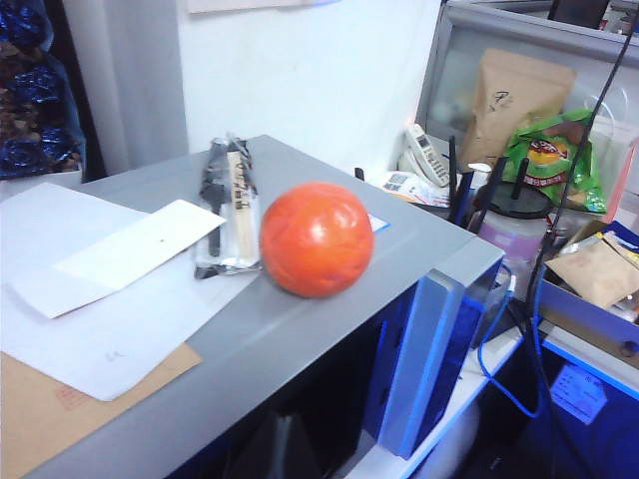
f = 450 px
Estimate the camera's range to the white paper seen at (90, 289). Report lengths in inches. approx. 11.5 inches
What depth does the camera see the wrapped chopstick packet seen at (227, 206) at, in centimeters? approx. 38.0 centimeters
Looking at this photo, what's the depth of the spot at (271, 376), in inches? approx. 10.2 inches
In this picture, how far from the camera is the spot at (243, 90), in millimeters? approx. 650 millimeters
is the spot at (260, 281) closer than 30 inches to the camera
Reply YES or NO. YES
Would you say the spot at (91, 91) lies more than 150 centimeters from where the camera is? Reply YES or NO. NO
